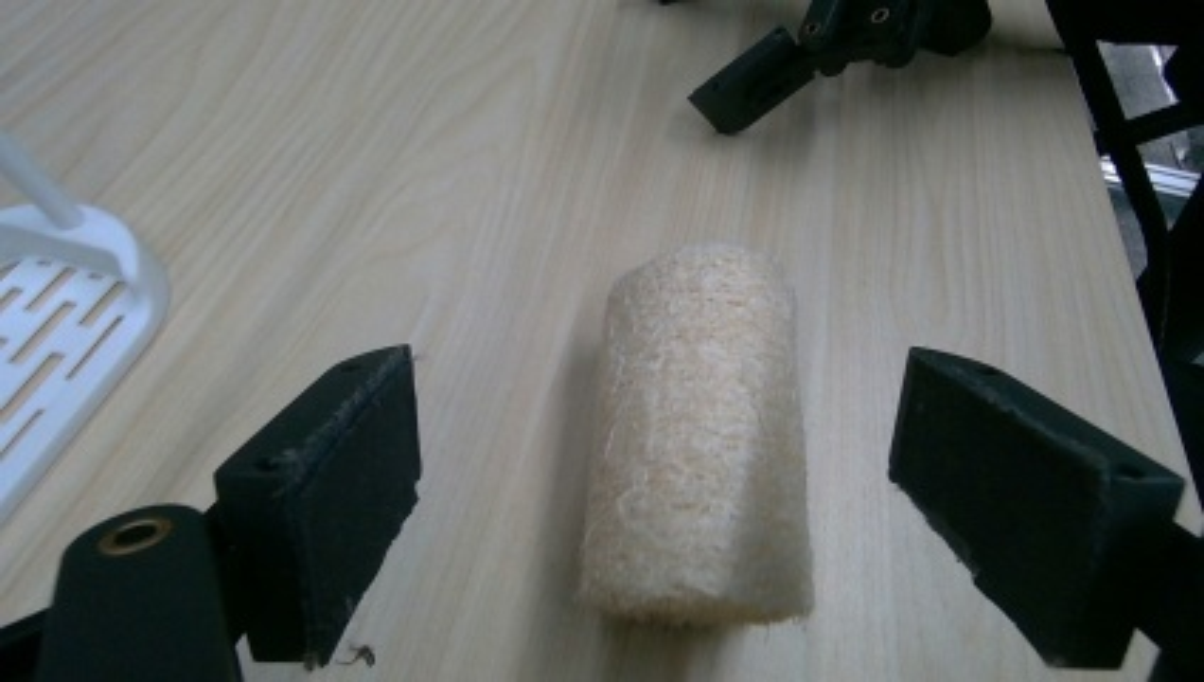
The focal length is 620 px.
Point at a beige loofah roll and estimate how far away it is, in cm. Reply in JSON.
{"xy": [697, 555], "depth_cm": 11.0}
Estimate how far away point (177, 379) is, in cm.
17.3
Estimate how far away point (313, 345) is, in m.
0.181
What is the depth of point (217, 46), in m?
0.253
